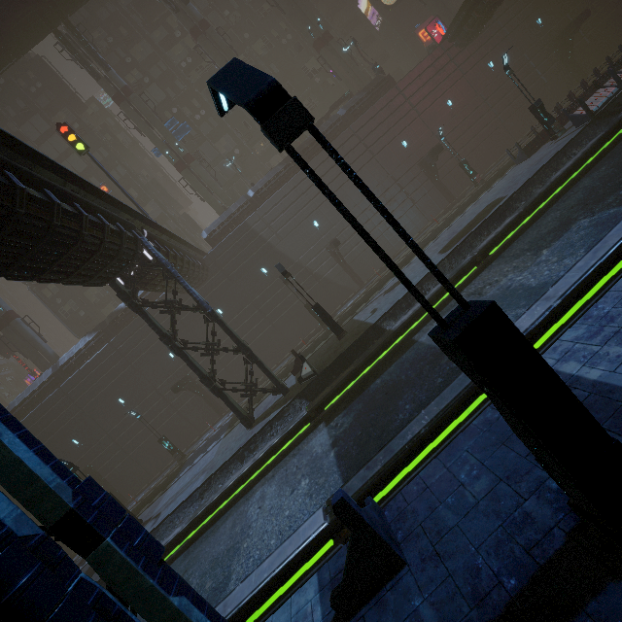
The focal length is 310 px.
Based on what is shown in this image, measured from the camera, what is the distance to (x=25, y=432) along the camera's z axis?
3.55 meters

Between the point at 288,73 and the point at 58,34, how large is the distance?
23.8 m

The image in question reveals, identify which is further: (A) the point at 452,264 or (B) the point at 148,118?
(B) the point at 148,118

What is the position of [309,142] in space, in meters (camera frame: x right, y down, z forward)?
(-0.14, -16.23, 29.94)

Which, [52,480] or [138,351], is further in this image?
[138,351]

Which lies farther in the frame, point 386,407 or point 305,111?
point 386,407

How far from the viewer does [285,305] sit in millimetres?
29484

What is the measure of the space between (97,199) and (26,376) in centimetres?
7662

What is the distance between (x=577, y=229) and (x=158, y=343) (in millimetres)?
29920

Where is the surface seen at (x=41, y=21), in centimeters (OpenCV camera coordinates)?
(-2508, -2689, 2892)

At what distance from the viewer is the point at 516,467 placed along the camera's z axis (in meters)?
4.09

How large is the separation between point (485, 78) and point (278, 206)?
24.1m

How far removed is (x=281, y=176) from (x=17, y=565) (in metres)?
31.2

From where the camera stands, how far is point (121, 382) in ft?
93.7

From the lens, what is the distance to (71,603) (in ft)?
8.87

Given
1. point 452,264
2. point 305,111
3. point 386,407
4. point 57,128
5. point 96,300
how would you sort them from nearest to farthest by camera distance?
1. point 305,111
2. point 386,407
3. point 452,264
4. point 57,128
5. point 96,300

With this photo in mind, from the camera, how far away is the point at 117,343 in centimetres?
2844

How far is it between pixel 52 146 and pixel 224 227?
2598cm

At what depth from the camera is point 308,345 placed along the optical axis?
2448 cm

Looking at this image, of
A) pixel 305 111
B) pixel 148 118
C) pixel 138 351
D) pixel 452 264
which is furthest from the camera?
pixel 148 118

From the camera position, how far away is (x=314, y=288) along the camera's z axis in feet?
97.3

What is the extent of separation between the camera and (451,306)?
42.3 feet

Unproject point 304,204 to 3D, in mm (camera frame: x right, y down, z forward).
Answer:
(-596, -10046, 29359)
